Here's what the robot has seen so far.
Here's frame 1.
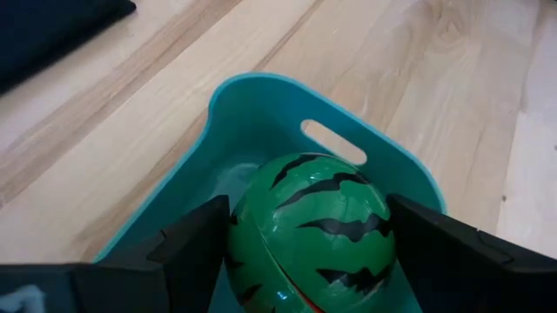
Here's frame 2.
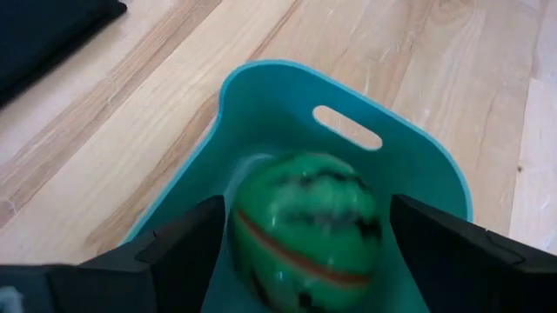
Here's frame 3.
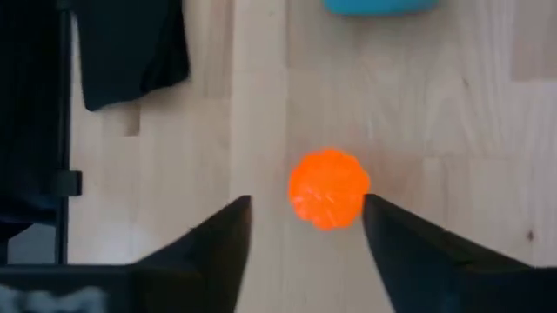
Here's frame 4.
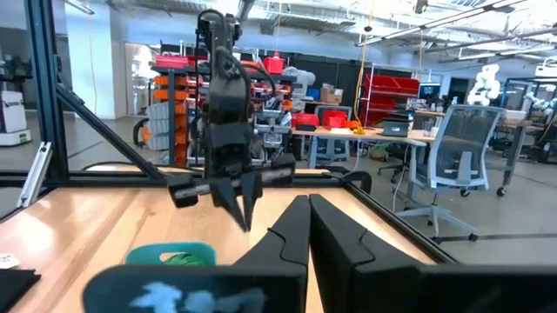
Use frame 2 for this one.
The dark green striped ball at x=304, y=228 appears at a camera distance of 0.095 m.
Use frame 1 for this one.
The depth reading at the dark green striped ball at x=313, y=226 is 0.078 m.
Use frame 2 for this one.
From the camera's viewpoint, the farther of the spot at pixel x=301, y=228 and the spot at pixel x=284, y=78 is the spot at pixel x=284, y=78.
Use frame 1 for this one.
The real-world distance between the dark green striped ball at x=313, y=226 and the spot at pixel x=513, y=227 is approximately 0.186 m.
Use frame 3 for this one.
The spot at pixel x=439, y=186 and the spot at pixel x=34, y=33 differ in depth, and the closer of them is the spot at pixel x=439, y=186.
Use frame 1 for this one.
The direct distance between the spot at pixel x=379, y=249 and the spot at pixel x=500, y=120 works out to 0.216 m.
